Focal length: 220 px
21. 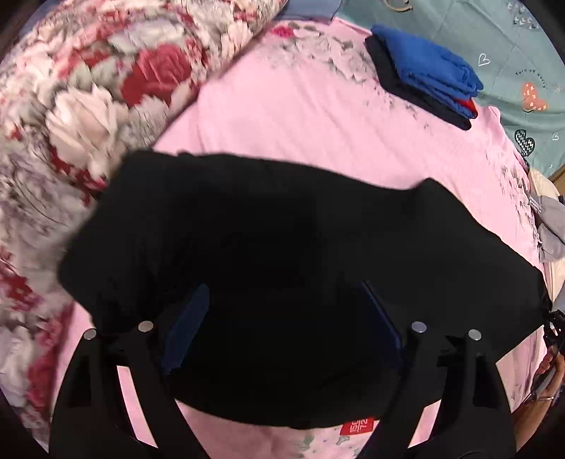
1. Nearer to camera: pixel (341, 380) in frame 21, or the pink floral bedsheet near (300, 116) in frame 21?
pixel (341, 380) in frame 21
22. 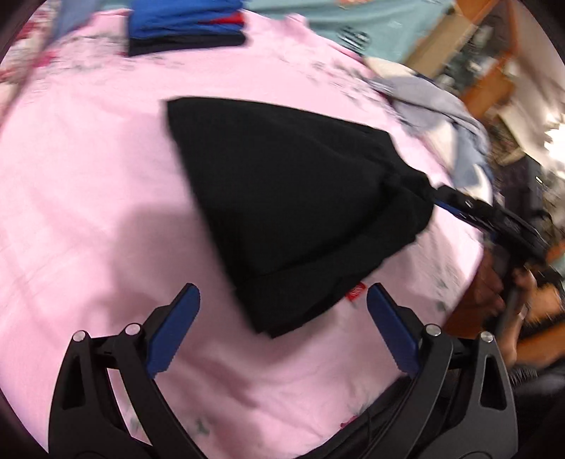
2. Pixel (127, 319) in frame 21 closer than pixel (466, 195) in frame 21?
yes
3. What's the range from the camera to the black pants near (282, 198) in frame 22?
16.7 centimetres
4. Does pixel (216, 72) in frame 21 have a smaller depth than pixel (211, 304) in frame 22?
no
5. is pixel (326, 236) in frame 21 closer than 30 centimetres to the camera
yes
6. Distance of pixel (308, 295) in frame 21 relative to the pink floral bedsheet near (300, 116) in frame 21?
18.3 centimetres
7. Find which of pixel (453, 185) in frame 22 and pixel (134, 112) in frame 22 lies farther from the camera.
pixel (453, 185) in frame 22
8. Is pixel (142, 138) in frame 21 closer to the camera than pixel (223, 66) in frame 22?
yes
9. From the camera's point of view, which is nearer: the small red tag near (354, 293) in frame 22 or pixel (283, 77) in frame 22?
the small red tag near (354, 293) in frame 22
